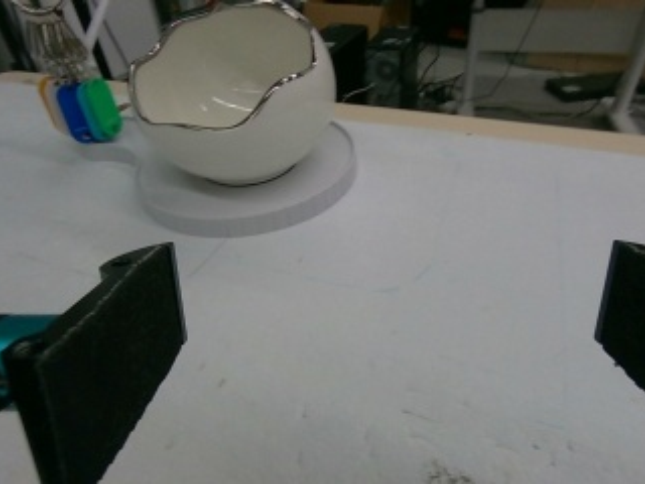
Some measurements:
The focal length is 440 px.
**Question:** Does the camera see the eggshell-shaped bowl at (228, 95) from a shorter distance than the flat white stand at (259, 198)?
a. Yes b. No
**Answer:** b.

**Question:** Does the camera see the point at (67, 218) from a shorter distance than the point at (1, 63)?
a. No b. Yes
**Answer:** b.

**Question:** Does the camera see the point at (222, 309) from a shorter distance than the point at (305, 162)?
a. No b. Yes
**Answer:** b.

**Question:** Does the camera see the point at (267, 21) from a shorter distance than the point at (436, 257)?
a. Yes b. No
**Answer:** b.

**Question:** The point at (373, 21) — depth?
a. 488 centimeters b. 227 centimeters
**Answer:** b.

